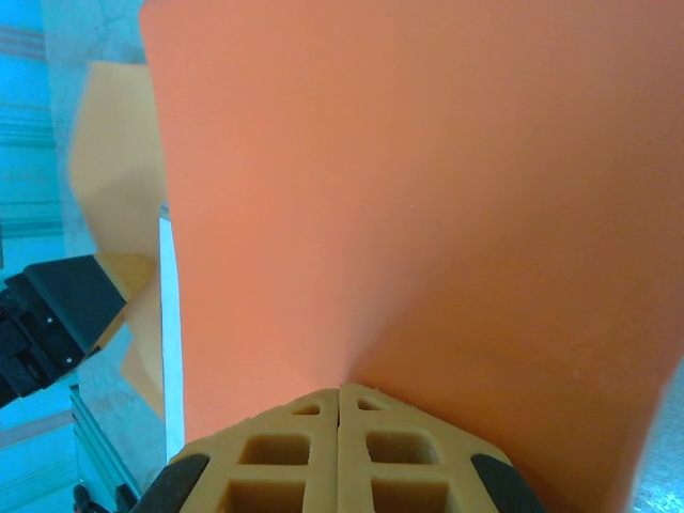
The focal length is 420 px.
Pixel (81, 415) appears at a camera distance of 602 mm.
Pixel (115, 354) appears at a camera distance of 444 mm.
Pixel (577, 449) appears at a camera distance of 67 mm.
Pixel (317, 311) appears at a camera distance of 100 mm.
Pixel (234, 45) appears at a camera distance of 104 mm.
Pixel (232, 278) appears at a camera distance of 121 mm.
